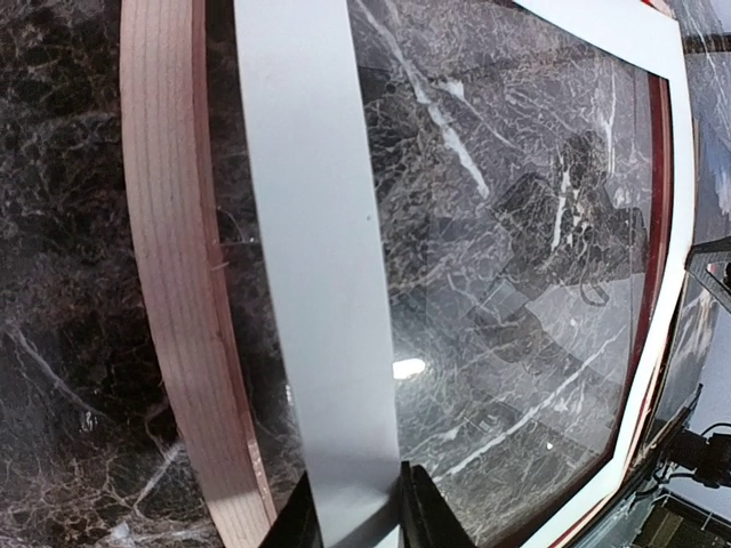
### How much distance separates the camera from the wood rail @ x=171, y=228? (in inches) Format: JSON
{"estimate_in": 3.4}

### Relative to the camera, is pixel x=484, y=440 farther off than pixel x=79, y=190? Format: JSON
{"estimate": true}

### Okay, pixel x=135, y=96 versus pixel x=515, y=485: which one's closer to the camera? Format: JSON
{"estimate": "pixel x=135, y=96"}

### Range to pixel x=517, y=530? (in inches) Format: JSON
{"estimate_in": 9.0}

